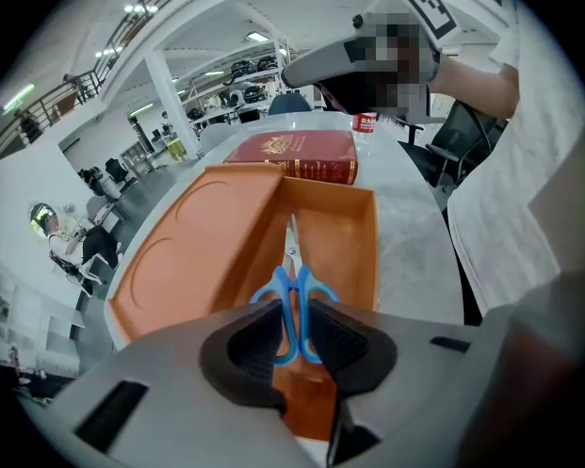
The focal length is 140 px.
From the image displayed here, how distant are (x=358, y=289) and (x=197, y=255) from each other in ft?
0.550

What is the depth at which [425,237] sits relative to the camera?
0.170 meters

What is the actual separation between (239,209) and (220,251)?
2.08 inches

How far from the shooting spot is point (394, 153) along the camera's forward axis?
0.320 metres

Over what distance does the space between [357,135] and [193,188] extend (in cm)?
43.4

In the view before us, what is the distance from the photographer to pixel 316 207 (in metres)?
0.202

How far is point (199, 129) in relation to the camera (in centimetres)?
234.4

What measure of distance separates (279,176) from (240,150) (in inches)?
8.22

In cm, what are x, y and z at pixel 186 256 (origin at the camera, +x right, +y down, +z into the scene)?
(-10.7, 2.3, 12.5)

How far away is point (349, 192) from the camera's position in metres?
0.169

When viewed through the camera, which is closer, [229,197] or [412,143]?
[229,197]

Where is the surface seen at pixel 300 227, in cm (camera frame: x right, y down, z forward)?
(1.1, -0.9, 19.9)

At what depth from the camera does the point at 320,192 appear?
18.3 cm

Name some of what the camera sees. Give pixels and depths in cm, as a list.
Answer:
- orange container (355, 247): 17.5 cm

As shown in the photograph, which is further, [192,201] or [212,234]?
[192,201]

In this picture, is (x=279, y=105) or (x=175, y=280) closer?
(x=175, y=280)

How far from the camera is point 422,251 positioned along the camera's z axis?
0.160 m

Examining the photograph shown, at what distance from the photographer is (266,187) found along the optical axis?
0.554 feet
